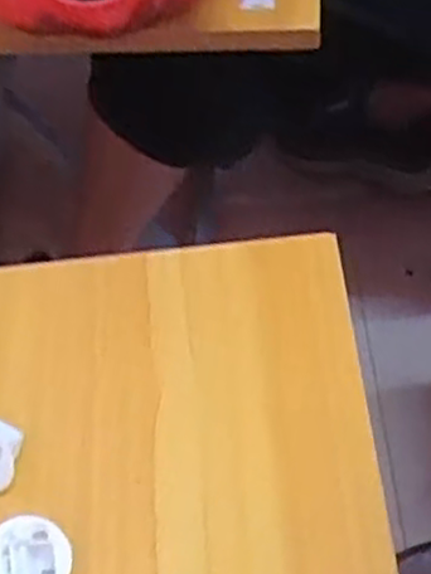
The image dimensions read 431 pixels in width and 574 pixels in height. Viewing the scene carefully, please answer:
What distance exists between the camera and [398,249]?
1214mm

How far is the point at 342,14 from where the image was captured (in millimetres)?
735

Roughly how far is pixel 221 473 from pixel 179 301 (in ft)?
0.311

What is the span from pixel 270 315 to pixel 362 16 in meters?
0.397

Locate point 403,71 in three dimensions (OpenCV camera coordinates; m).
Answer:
(0.176, -0.199, 0.826)

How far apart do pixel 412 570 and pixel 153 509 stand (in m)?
0.499

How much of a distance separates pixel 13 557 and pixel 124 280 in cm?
15.1

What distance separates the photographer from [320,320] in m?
0.420

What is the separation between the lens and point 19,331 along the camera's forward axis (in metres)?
0.417

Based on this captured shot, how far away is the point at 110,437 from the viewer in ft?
1.263

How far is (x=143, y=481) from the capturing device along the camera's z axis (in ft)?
1.223

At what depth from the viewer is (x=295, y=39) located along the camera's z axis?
0.555 m

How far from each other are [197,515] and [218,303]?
0.365 ft

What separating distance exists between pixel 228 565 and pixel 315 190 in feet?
2.839

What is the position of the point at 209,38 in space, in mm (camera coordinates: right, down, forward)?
(-2, -150, 557)

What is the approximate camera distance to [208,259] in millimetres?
446

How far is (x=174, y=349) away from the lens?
41.7 cm

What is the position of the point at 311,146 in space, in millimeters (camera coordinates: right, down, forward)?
(121, -172, 1103)
